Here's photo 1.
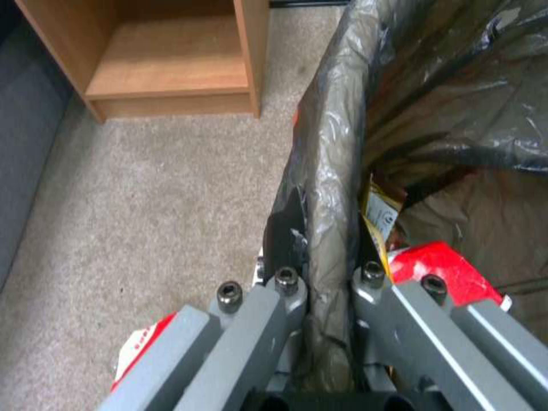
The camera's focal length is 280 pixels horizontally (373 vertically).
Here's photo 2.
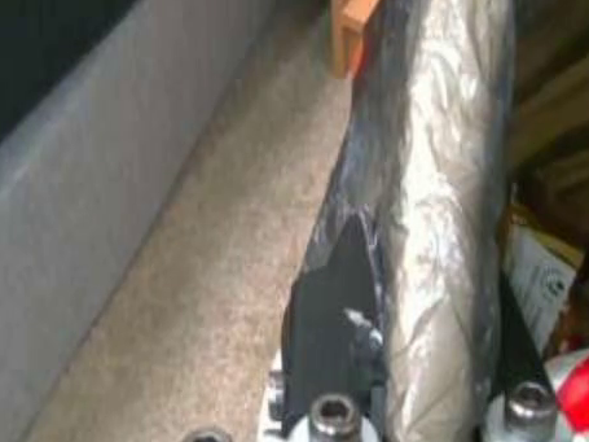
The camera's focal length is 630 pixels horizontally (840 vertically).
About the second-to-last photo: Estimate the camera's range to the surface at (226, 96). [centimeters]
61.8
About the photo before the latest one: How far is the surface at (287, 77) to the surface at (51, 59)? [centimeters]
57.1
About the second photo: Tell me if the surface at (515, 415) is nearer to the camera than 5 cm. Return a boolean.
false
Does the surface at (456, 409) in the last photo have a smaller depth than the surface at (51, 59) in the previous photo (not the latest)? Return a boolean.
true
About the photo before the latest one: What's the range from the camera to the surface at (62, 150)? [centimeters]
65.3
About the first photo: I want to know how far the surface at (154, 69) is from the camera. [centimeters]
63.4
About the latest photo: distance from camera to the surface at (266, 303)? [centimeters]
59.6
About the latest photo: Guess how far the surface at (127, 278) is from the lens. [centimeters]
62.4
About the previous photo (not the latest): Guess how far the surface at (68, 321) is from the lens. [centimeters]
49.2
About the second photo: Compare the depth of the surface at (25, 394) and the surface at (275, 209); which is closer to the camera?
surface at (25, 394)
